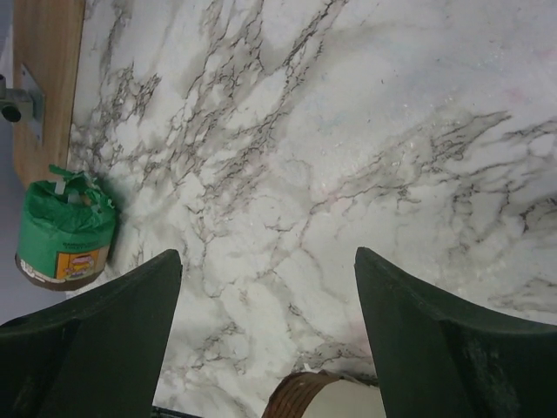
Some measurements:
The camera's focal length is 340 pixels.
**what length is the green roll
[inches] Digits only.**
6.2

